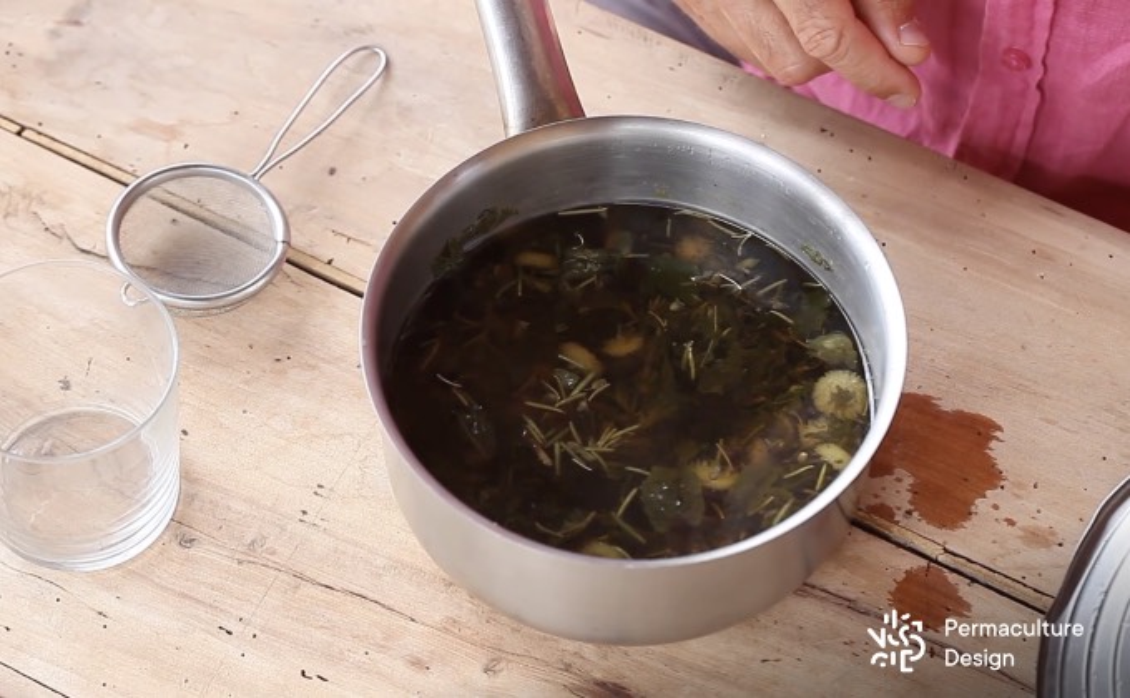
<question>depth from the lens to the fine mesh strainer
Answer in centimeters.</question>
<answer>78.0</answer>
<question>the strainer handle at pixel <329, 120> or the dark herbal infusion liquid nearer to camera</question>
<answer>dark herbal infusion liquid</answer>
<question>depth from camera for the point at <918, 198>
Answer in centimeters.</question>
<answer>78.8</answer>
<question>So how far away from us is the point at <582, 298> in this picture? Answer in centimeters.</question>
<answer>71.1</answer>
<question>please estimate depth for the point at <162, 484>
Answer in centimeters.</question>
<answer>70.4</answer>
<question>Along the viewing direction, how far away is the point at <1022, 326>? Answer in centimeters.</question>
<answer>75.5</answer>
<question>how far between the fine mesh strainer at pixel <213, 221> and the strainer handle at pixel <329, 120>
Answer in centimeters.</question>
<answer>6.3</answer>
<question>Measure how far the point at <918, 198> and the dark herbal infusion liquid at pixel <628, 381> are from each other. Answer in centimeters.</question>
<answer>16.3</answer>
